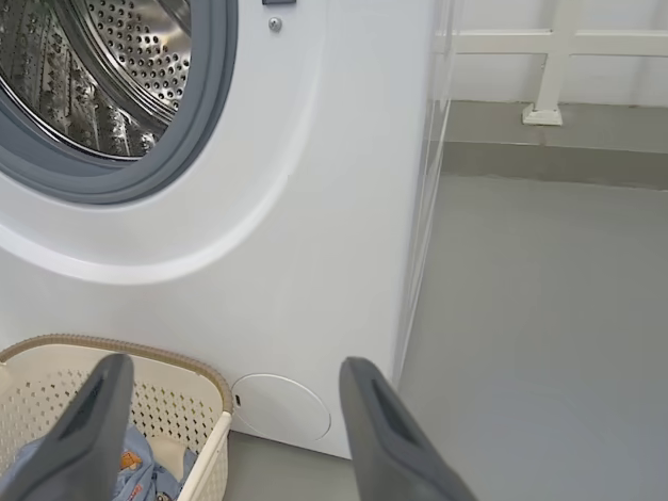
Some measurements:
A string stretched from pixel x=186, y=359 to pixel x=77, y=99 would measure 30.3 cm.
The segment joining pixel x=169, y=290 and pixel x=365, y=106 has a length of 23.9 cm.
Between pixel x=217, y=119 and pixel x=77, y=99, the object deeper in the scene is pixel x=77, y=99.
The range from the camera to pixel x=186, y=359 is 49.7 cm.
The z-distance from the camera to pixel x=169, y=290 is 45.8 cm.
